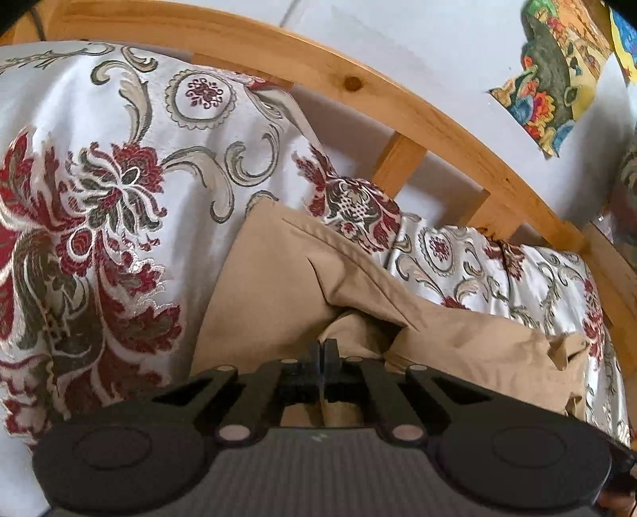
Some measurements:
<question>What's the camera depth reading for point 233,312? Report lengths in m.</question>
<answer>0.167</answer>
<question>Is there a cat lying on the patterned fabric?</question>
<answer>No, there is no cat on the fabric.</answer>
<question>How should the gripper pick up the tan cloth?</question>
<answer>Pinch a raised fold and lift gently.</answer>
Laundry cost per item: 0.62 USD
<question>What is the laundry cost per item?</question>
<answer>The laundry cost is 0.62 USD per item.</answer>
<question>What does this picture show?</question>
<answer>A black gripper is in front of a crumpled tan cloth lying on white fabric with a red floral pattern, beside a curved wooden frame.</answer>
